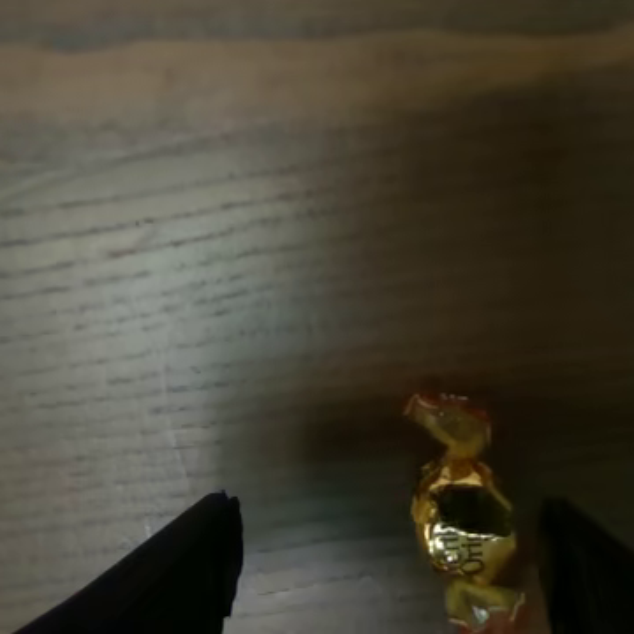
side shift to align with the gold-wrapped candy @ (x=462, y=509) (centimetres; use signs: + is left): -1.3
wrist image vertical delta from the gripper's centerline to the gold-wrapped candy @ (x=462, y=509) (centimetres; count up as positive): -1.2
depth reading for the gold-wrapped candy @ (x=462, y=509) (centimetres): 11.3
